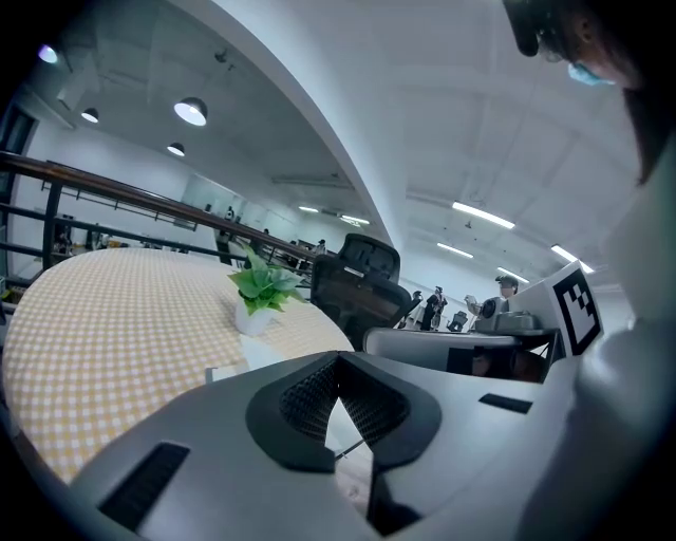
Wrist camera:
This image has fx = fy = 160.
Give me the range from the camera to the spot at pixel [424, 244].
16.8 ft
Need the farther of the spot at pixel [433, 228] and the spot at pixel [264, 338] from the camera.
The spot at pixel [433, 228]
Is the spot at pixel [223, 183] less than 29 ft away from where the picture was taken?
Yes
What's the camera's distance to the spot at pixel [419, 199]?
11.7 ft
At what distance from the camera does the spot at pixel [252, 329] appear?
1.2 ft
Please report the distance between the lens and the spot at pixel [337, 169].
11.4 ft
How far does the spot at pixel [419, 199] sit from the spot at pixel [337, 169]?
7.2 ft
